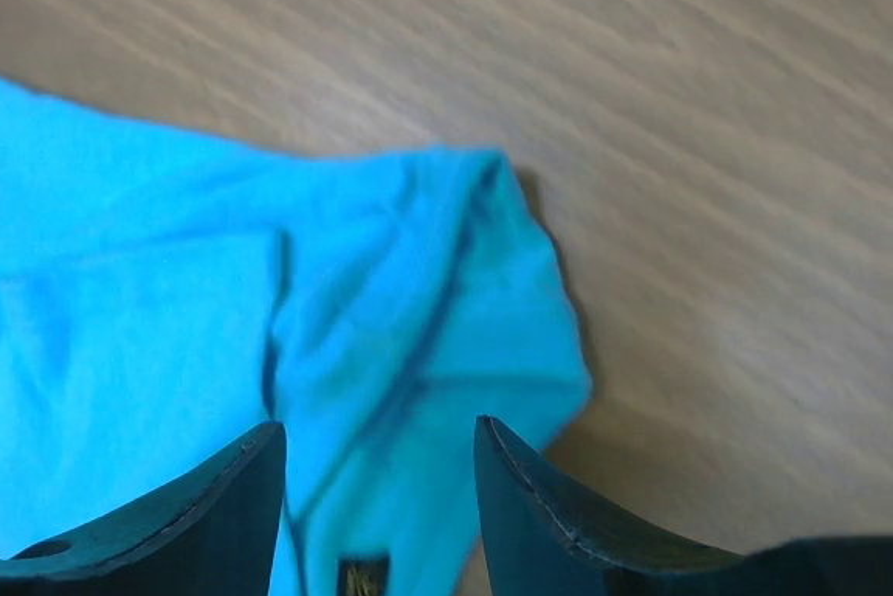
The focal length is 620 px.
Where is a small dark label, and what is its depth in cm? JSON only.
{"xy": [363, 578], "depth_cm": 19.8}
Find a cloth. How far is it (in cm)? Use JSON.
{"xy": [129, 291], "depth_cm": 22.0}
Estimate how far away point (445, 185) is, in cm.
17.4
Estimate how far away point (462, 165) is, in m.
0.170
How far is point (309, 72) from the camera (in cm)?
19.0
